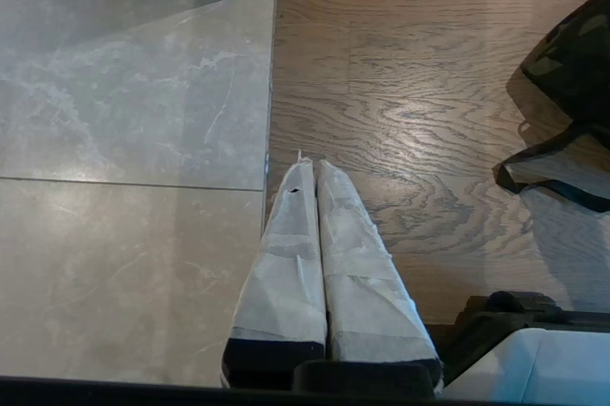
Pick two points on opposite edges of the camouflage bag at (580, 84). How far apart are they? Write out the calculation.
True size ≈ 28.8 cm
Edge pixels: (580, 7), (580, 203)
Size in the image = 203 − 7 = 196 px
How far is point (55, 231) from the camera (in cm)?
58.6
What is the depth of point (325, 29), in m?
0.625
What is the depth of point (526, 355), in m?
0.344
